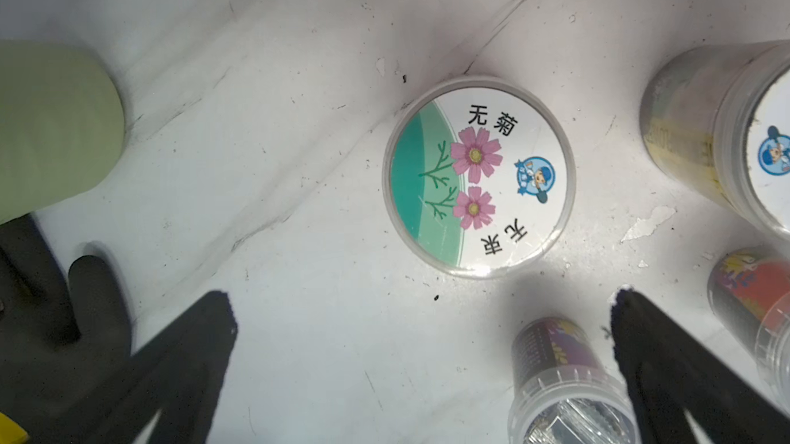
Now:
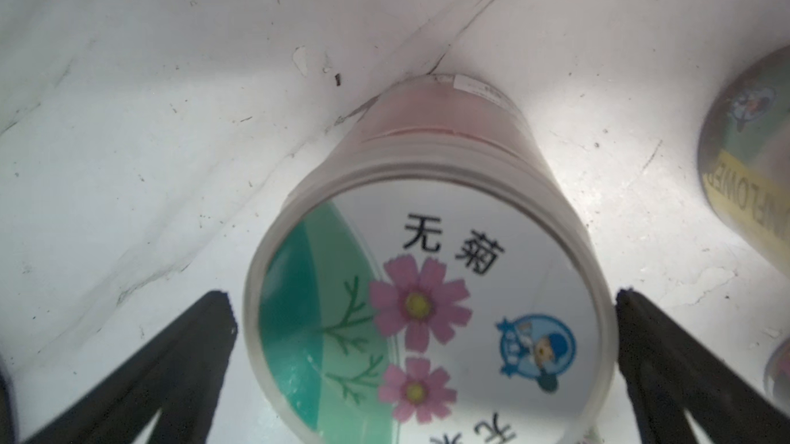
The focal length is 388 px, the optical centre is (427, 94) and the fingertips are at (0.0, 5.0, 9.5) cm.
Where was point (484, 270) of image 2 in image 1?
[507, 133]
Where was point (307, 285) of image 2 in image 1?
[418, 148]
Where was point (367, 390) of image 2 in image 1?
[447, 210]
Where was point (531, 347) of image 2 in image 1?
[533, 176]
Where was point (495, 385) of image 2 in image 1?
[515, 200]
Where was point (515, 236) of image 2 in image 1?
[523, 115]
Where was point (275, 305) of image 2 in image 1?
[400, 161]
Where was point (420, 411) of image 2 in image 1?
[475, 221]
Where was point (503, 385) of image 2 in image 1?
[519, 200]
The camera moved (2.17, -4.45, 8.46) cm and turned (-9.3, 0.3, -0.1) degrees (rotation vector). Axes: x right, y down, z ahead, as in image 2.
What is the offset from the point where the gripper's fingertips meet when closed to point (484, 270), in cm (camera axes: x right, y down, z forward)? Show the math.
In image 1: (507, 133)
Lens distortion: small
Corrected for the turn = (507, 133) rotated by (9.3, -0.3, 0.1) degrees = (505, 70)
Shift in y = 70 − 270 = -200 px
Pixels from centre = 70 − 94 = -24 px
Depth = (focal length × move down − pixels from centre × move ahead) / shift = (388 × (-4.45) − (-24) × 8.46) / (-200) = (-1726.6 − (-203.04)) / (-200) = -1523.56 / (-200) = 7.6 cm
Right of the camera ≈ 1.1 cm
Down from the camera ≈ 3.3 cm
From the fingertips = (right, down, depth) − fingertips = (1.1, 3.3, 7.6) − (0.0, 5.0, 9.5) = (1.1, -1.7, -1.9) cm
Between the fingers? no
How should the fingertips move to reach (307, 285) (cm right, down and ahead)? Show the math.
In image 1: (418, 148)
Lens distortion: small
Corrected for the turn = (418, 148) rotated by (9.3, -0.3, 0.1) degrees = (416, 85)
Shift in y = 85 − 285 = -200 px
Pixels from centre = 85 − 94 = -9 px
Depth = (focal length × move down − pixels from centre × move ahead) / shift = (388 × (-4.45) − (-9) × 8.46) / (-200) = (-1726.6 − (-76.14)) / (-200) = -1650.46 / (-200) = 8.3 cm
Right of the camera ≈ -2.5 cm
Down from the camera ≈ 3.8 cm
From the fingertips = (right, down, depth) − fingertips = (-2.5, 3.8, 8.3) − (0.0, 5.0, 9.5) = (-2.5, -1.2, -1.2) cm
Between the fingers? maybe
